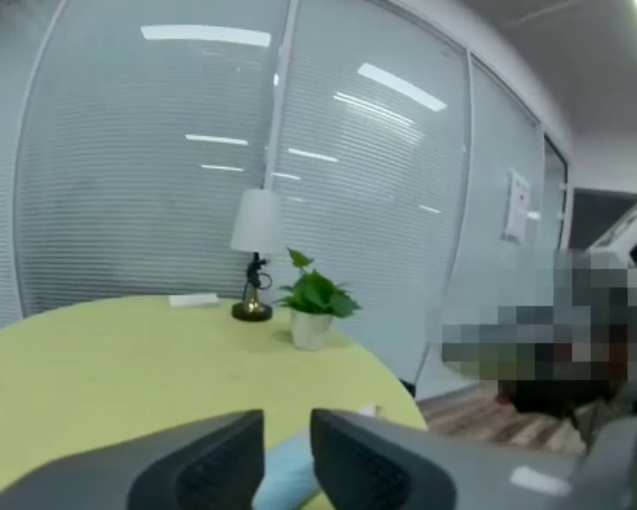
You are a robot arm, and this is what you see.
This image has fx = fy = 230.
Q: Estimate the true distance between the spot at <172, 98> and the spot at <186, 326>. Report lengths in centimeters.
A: Somewhere around 84.1 cm.
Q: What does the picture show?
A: A robot gripper faces a yellow-green table holding a small lamp and a potted plant, with glass partitions behind.
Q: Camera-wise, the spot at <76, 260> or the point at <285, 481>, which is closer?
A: the point at <285, 481>
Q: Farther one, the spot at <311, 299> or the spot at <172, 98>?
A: The spot at <172, 98> sits farther back.
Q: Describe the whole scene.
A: A rounded yellow-green table stands in front of glass partitions with blinds, which reflect the ceiling lights. On it are a lamp with a white shade, a leafy plant in a white pot and a flat white item near the back. Dark gripper jaws reach in from the bottom near a light blue object, and an area on the right is pixelated.
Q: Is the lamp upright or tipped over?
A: The lamp is standing upright.
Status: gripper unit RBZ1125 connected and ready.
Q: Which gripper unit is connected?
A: The connected gripper unit is RBZ1125.
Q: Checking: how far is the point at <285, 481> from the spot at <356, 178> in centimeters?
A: My estimate is 104.7 cm.
